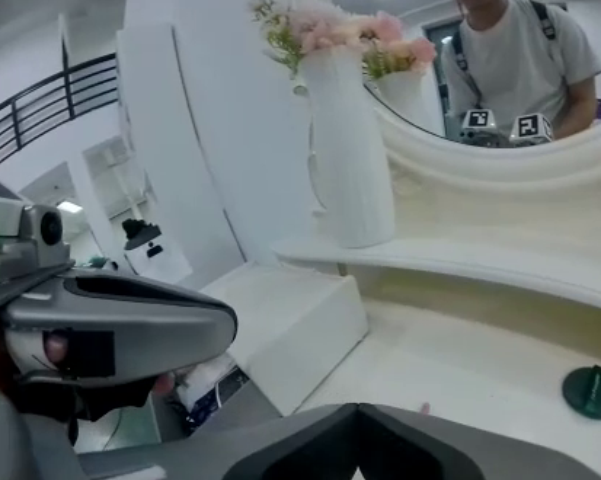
> Depth check: is the spot at pixel x=248, y=415 in front of the spot at pixel x=491, y=178 from the camera's point of view?
1) No
2) Yes
2)
> Depth check: is the spot at pixel x=332, y=317 in front of the spot at pixel x=325, y=160 from the camera's point of view?
1) No
2) Yes
2)
> Depth estimate for the spot at pixel x=558, y=322, please.
1) 18 cm
2) 13 cm
3) 9 cm
4) 25 cm
2)
> Could you work out the distance between the spot at pixel x=325, y=160 and the spot at pixel x=491, y=178?
1) 28 cm
2) 20 cm
3) 14 cm
2)
